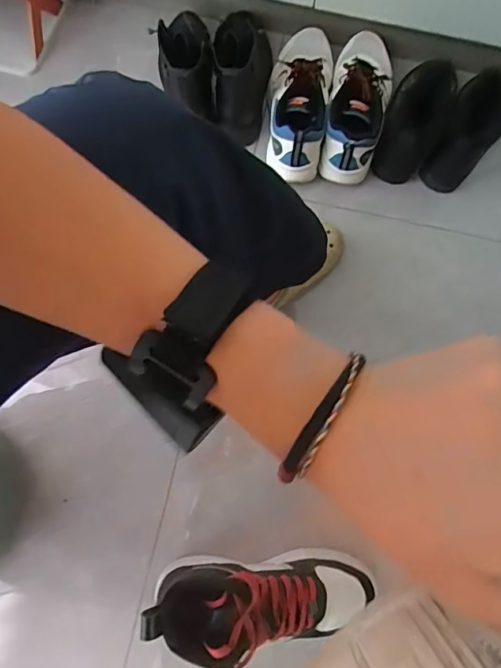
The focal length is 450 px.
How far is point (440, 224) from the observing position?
79.9 cm

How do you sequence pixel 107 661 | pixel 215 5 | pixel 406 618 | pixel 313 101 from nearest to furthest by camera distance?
pixel 406 618
pixel 107 661
pixel 313 101
pixel 215 5

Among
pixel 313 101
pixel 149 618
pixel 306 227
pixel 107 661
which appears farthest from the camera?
pixel 313 101

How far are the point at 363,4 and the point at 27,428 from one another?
47.71 inches

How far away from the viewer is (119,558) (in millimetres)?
670

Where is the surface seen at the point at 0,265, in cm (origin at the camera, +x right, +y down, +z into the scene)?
(-12.4, -3.4, 22.3)

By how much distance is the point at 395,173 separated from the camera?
0.81 meters

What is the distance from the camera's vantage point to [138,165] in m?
0.30

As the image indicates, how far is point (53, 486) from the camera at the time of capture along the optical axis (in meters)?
0.68

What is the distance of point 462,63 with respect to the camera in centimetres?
82.0

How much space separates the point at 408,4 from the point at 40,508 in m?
1.41

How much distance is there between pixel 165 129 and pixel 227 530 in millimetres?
576

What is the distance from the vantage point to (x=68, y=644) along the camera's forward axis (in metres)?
0.66

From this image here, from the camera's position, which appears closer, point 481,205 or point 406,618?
point 406,618

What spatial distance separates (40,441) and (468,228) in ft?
2.61

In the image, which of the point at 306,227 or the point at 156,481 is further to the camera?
the point at 156,481

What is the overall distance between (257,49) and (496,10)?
0.99 metres

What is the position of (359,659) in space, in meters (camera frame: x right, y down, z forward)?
(0.042, 0.124, 0.171)

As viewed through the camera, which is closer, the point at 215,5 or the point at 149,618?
the point at 149,618

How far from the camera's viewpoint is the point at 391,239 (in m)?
0.81

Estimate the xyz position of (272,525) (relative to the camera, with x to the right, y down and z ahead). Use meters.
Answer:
(0.033, 0.283, 0.666)

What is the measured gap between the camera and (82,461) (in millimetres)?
686

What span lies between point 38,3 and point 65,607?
1065 millimetres
